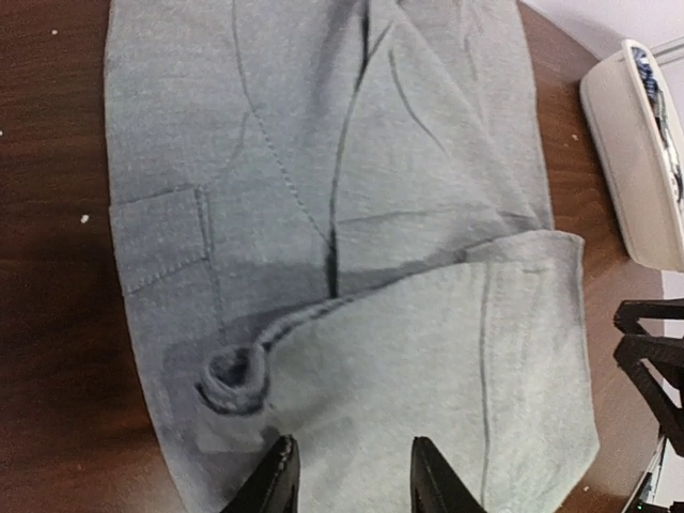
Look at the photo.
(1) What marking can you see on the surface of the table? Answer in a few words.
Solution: Small pale specks
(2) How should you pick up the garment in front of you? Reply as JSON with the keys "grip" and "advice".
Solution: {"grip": "gentle pinch", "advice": "Pinch a raised fold and lift slowly so the garment doesn't snag or drag."}
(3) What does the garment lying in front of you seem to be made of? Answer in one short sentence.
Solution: It seems to be made of woven fabric.
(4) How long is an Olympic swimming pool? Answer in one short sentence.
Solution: An Olympic swimming pool is 50 metres long.
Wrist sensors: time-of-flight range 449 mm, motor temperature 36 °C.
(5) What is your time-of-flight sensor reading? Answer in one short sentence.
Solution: My time-of-flight sensor reads 449 mm.
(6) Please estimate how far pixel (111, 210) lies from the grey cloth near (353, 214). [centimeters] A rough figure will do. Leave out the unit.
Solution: 8
